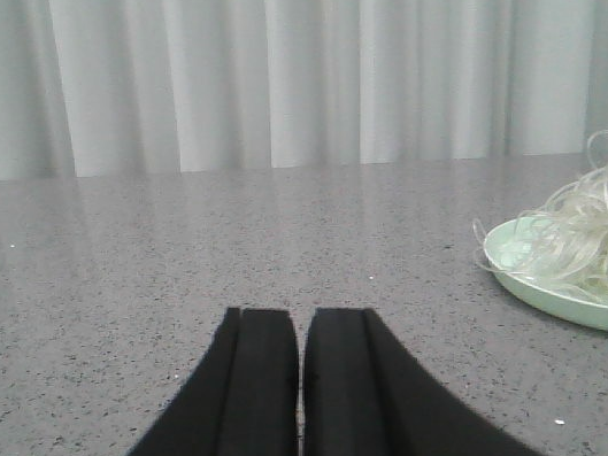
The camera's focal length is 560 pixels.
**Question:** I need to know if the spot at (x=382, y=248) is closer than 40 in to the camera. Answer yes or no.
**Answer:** Yes.

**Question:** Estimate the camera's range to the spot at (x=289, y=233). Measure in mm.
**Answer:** About 530 mm.

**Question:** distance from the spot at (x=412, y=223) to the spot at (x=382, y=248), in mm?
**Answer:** About 74 mm.

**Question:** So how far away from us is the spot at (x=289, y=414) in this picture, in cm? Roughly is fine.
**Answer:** About 8 cm.

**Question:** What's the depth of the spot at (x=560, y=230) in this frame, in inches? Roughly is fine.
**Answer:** About 15 in.

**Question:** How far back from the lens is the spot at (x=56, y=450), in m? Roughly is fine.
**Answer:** About 0.26 m.

